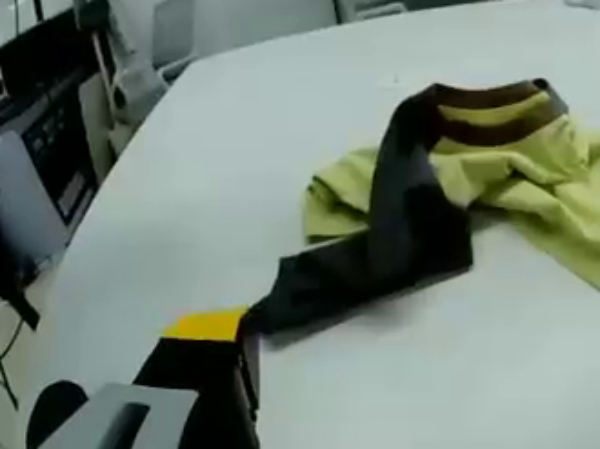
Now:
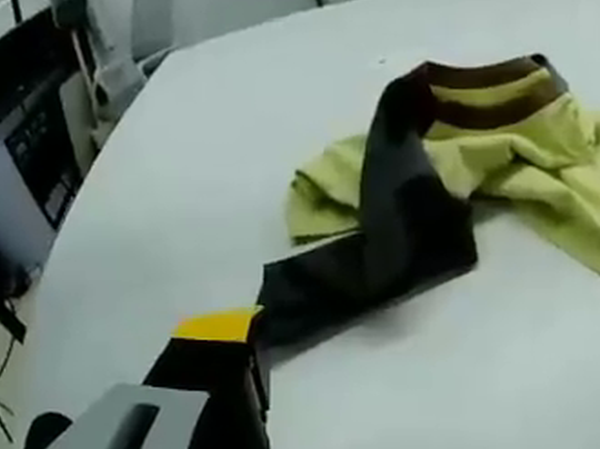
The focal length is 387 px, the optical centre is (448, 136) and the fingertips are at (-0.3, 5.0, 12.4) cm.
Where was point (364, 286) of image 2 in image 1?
[368, 280]
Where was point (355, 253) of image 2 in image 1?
[361, 252]
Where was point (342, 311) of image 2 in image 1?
[348, 301]
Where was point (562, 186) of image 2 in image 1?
[554, 200]
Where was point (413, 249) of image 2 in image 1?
[416, 251]
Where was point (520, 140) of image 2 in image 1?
[519, 158]
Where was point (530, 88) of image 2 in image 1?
[529, 110]
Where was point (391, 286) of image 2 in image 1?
[393, 281]
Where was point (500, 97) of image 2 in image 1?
[502, 117]
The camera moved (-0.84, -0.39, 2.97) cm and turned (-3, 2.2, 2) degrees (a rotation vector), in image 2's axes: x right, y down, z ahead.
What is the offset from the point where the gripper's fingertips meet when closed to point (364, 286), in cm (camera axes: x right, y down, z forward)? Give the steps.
Same point in image 1: (368, 280)
Lens distortion: large, but it has little effect on this depth
Corrected for the turn = (368, 280) rotated by (3, -2.2, -2) degrees = (359, 261)
Parallax in y = 261 - 286 = -25 px
Pixels from centre = 261 - 136 = 125 px
Depth = (focal length · move down - pixels from centre · move ahead) / parallax = (387 · (-0.39) - 125 · 2.97) / (-25) = (-150.93 - 371.25) / (-25) = -522.18 / (-25) = 20.9 cm
Right of the camera ≈ -4.9 cm
Down from the camera ≈ 8.7 cm
From the fingertips = (right, down, depth) - fingertips = (-4.9, 8.7, 20.9) - (-0.3, 5.0, 12.4) = (-4.6, 3.7, 8.5) cm
Would closing now pinch that exact spot? no
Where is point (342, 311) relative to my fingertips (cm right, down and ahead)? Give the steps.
Same point in image 1: (348, 301)
Lens distortion: large, but it has little effect on this depth
Corrected for the turn = (348, 301) rotated by (3, -2.2, -2) degrees = (340, 283)
Parallax in y = 283 - 311 = -28 px
Pixels from centre = 283 - 136 = 147 px
Depth = (focal length · move down - pixels from centre · move ahead) / parallax = (387 · (-0.39) - 147 · 2.97) / (-28) = (-150.93 - 436.59) / (-28) = -587.52 / (-28) = 21.0 cm
Right of the camera ≈ -6.4 cm
Down from the camera ≈ 10.5 cm
From the fingertips = (right, down, depth) - fingertips = (-6.4, 10.5, 21.0) - (-0.3, 5.0, 12.4) = (-6.1, 5.5, 8.6) cm
Would closing now pinch that exact spot? no
